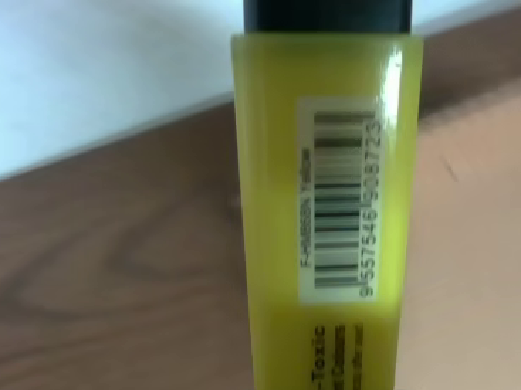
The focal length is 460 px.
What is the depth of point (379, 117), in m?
0.062
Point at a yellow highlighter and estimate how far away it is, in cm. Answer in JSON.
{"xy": [327, 54], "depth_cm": 5.9}
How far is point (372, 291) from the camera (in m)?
0.071
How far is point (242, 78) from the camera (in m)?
0.062
